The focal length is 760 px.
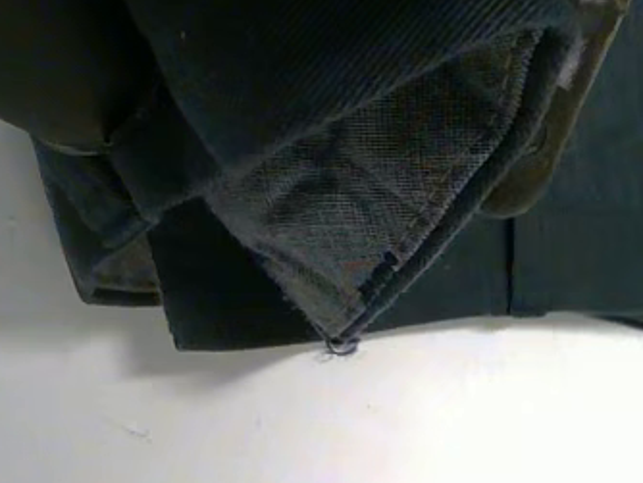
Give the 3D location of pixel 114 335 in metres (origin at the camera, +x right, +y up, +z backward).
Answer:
(-0.050, -0.023, -0.181)

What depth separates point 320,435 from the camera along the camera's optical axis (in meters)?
0.21

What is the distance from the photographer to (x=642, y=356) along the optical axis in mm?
319

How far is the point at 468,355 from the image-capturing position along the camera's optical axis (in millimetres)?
256

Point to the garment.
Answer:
(314, 27)

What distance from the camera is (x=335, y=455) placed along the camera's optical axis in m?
0.21

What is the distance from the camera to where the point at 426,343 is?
24.5cm

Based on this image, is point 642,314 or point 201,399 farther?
point 642,314

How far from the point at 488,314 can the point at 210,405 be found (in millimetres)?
108

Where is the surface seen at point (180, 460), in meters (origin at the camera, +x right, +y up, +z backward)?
(-0.034, -0.053, -0.184)

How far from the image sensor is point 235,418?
197 mm

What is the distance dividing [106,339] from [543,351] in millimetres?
166

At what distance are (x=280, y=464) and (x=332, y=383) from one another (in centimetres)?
2.8

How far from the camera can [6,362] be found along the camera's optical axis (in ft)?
0.54

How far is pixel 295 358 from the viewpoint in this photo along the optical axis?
0.697ft

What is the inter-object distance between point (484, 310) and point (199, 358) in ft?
0.35
